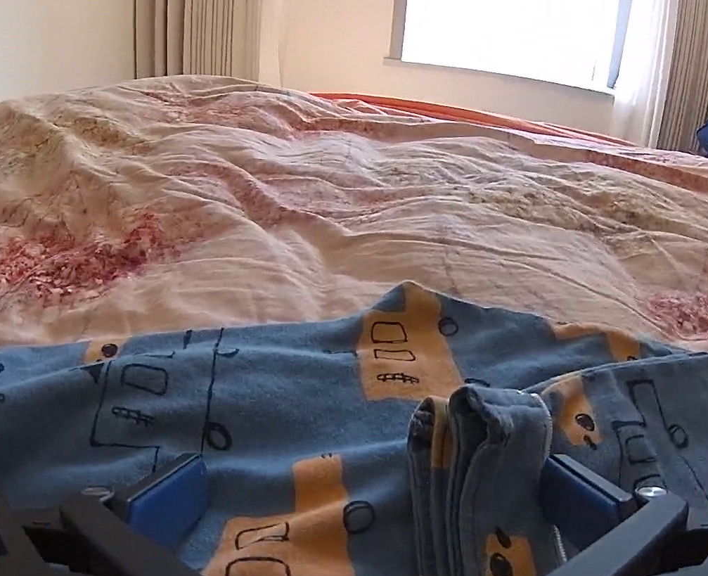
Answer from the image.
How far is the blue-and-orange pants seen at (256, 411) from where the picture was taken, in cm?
17.4 centimeters
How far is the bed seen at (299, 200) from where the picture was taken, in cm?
38.2 centimeters
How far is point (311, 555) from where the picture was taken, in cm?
12.6 centimeters
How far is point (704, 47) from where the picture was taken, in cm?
218.6 centimeters
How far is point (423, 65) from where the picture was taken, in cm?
254.0 centimeters
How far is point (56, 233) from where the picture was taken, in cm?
31.4 centimeters
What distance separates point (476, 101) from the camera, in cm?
258.8 centimeters
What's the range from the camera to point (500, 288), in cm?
27.9 centimeters
